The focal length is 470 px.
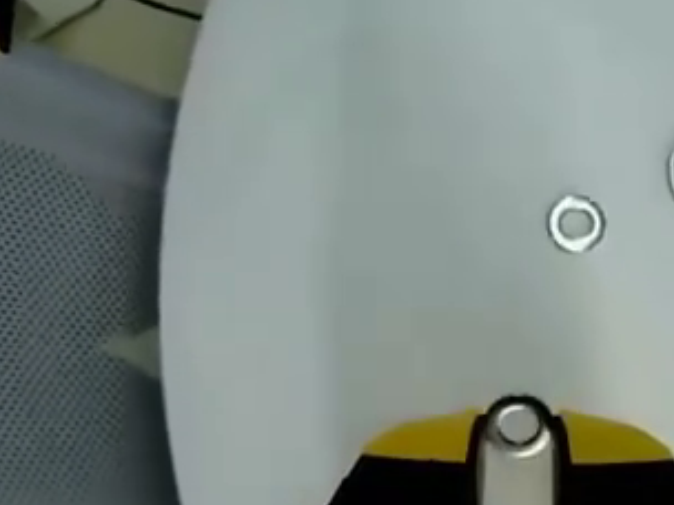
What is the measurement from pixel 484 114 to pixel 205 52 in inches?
5.80

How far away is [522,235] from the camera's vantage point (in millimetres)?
141

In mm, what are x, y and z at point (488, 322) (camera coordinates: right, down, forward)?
(46, 22, 140)

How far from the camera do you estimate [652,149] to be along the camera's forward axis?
0.424 feet

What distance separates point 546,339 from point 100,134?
0.22m

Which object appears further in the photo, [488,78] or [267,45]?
[267,45]

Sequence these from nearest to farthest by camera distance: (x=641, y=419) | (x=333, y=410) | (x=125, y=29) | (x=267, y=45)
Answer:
(x=641, y=419), (x=333, y=410), (x=267, y=45), (x=125, y=29)

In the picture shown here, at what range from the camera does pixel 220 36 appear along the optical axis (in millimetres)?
218

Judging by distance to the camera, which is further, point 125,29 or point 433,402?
point 125,29

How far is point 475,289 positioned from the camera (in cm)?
14.4

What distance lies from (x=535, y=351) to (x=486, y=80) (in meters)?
0.10

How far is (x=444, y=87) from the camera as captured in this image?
0.16 metres

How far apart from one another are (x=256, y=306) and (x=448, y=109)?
3.96 inches

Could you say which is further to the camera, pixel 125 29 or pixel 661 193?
pixel 125 29

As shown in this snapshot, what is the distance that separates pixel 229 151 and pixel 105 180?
0.237 ft

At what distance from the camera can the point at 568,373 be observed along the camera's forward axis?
0.13 metres

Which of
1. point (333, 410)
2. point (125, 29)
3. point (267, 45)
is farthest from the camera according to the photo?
point (125, 29)

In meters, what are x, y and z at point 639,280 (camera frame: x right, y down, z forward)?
(0.092, 0.010, 0.124)

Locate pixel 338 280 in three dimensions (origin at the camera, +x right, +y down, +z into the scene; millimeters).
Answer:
(0, 9, 163)

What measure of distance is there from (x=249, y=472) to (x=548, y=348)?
117mm

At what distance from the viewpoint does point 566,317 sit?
13.1 cm

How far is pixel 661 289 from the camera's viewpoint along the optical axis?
0.394 ft

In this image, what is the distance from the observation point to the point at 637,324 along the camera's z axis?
0.399 feet
